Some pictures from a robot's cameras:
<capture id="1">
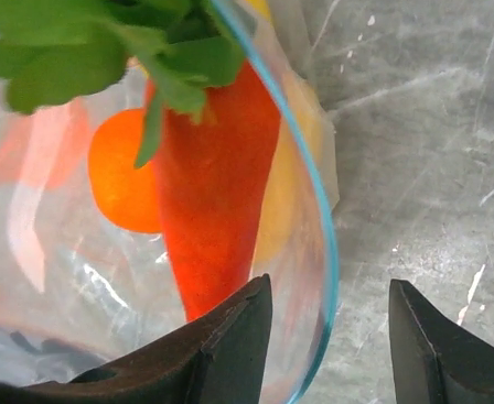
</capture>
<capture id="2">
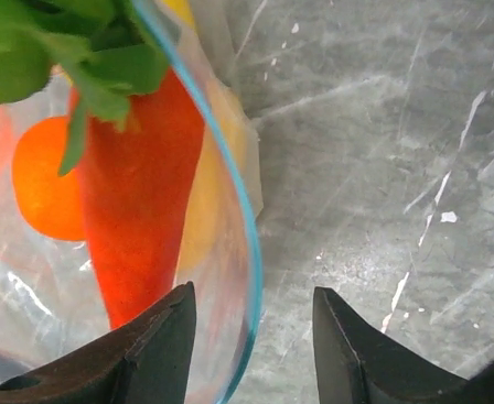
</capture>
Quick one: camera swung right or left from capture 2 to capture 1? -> left
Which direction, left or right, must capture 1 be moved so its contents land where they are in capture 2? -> left
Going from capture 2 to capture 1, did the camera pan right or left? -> left
